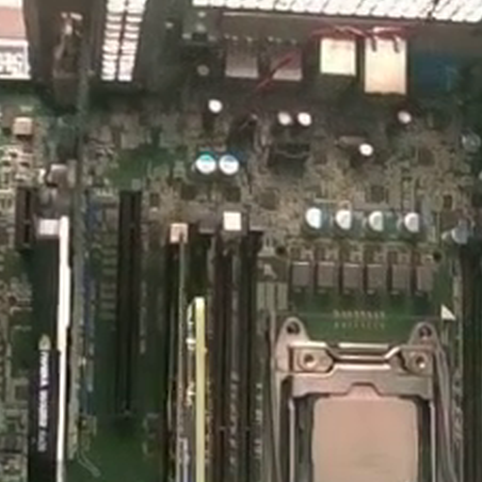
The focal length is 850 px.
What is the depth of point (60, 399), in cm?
26.6
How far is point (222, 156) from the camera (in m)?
0.341
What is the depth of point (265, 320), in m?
0.346
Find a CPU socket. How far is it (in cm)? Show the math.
Location: (361, 461)
Edge pixels: (269, 447), (448, 444)
Size in the image = √((448 − 269)² + (447 − 444)²) = 179 px
Actual size ≈ 7.4 cm
Distance from the camera = focal length × actual size / size in the image = 850 × 7.4 / 179 = 35.1 cm
